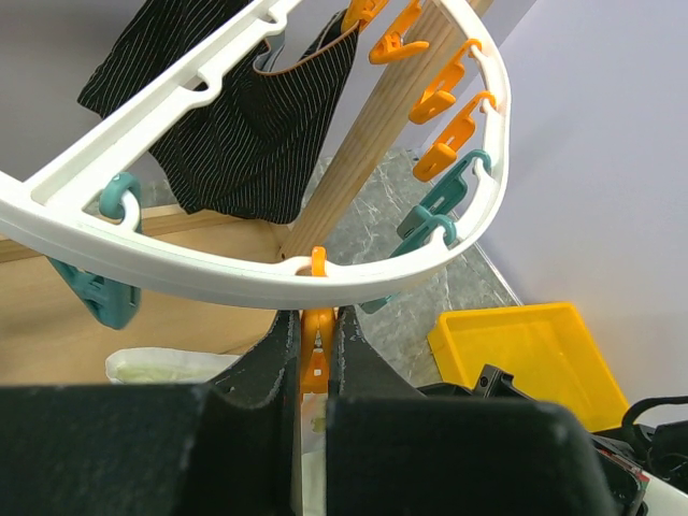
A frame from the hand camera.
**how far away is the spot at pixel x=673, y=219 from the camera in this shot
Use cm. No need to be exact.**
70 cm

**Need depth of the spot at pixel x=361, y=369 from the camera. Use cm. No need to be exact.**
9 cm

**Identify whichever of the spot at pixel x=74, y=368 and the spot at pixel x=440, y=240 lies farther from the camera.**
the spot at pixel x=74, y=368

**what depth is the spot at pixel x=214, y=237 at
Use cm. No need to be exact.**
64 cm

